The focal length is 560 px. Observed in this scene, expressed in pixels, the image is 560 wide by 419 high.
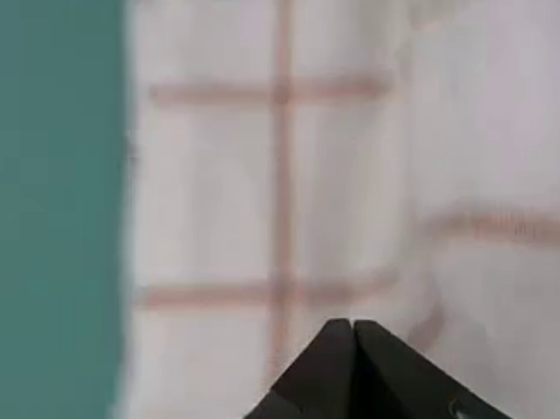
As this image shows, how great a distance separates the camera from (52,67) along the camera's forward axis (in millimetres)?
223

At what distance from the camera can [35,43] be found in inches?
8.99

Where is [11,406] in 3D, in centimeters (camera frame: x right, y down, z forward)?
(-9.2, 6.7, 18.7)

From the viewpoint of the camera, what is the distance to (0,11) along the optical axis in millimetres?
237

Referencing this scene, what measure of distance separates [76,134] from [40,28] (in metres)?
0.052

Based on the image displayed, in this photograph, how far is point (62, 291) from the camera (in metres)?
0.195

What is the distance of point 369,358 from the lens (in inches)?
3.38

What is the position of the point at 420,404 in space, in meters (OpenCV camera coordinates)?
(0.018, 0.025, 0.068)

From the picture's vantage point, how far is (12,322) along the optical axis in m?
0.196

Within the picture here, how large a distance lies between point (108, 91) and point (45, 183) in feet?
0.137

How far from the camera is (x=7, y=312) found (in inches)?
7.79

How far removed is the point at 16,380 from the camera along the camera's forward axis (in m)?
0.189

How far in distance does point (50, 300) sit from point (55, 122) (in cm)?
6.8

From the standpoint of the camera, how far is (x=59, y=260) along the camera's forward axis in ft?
0.651

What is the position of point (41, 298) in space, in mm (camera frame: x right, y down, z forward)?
(-84, 32, 196)
